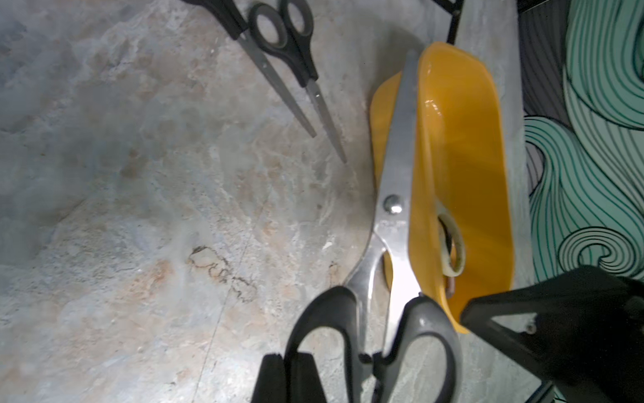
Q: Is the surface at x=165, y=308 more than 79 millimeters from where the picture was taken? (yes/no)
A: Yes.
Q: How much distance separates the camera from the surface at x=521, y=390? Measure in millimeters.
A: 514
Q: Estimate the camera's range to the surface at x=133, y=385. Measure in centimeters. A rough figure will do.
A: 14
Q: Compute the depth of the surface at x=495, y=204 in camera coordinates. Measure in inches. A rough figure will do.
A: 14
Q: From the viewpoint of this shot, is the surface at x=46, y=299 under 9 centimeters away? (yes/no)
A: No.
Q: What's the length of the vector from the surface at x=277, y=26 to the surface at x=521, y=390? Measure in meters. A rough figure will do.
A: 0.64
